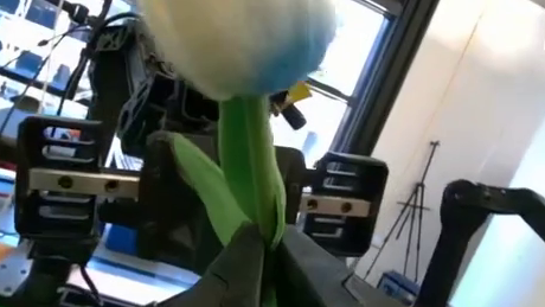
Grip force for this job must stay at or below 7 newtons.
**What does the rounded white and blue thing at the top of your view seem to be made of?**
Soft, fuzzy fabric or plush

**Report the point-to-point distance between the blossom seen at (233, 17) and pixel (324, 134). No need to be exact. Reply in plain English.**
The distance separating the blossom seen at (233, 17) and pixel (324, 134) is roughly 3.9m.

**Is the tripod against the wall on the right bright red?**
No, it's black or dark.

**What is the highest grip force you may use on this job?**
I may use a grip force of up to 7 newtons.

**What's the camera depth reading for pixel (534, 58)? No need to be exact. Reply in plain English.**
The photo places pixel (534, 58) at a depth of 3.6m.

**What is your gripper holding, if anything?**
My gripper is holding a soft toy flower by its green lower part.

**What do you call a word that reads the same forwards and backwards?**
A word that reads the same in both directions is called a palindrome.

